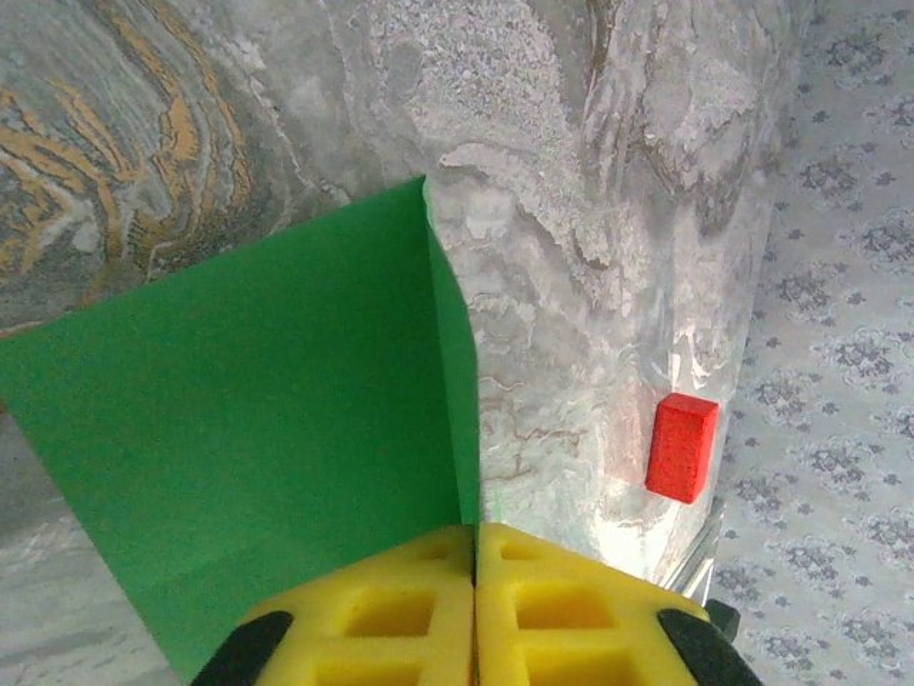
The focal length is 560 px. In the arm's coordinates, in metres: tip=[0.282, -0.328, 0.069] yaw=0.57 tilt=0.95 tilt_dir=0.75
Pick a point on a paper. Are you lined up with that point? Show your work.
Paper: at (273, 429)
Where the gripper would land if lowered vertically: (294, 470)
Offset right in the image: about -0.004 m
Offset up in the image: about 0.011 m
Image right, in the arm's axes = (cos(yaw), sin(yaw)) = (cos(0.57), sin(0.57)) = (0.842, 0.540)
Image up, in the arm's axes = (-sin(yaw), cos(yaw)) = (-0.540, 0.842)
Move = offset right * image right + offset up * image up = -0.004 * (0.842, 0.540) + 0.011 * (-0.540, 0.842) = (-0.009, 0.007) m
Target = tip + move = (0.282, -0.328) + (-0.009, 0.007) = (0.273, -0.321) m
Distance to move = sqrt((-0.009)^2 + 0.007^2) = 0.011 m
Lined up (within 0.02 m)? 0.011 < 0.02, so yes
